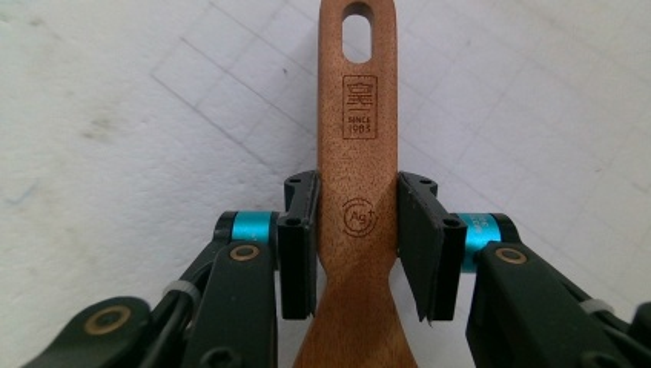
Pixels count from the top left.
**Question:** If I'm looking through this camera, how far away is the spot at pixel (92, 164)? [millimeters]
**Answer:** The camera is 128 mm from the spot at pixel (92, 164).

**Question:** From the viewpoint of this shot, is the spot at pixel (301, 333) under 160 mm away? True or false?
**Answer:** True.

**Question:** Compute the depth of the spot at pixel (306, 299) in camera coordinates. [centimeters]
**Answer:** The camera is 7.5 cm from the spot at pixel (306, 299).

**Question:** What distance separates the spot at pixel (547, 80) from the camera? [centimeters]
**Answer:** About 13.4 cm from the camera.

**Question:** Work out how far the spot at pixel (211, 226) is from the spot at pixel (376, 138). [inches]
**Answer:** About 2.8 in.

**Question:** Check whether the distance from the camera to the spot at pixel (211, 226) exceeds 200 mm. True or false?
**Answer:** False.

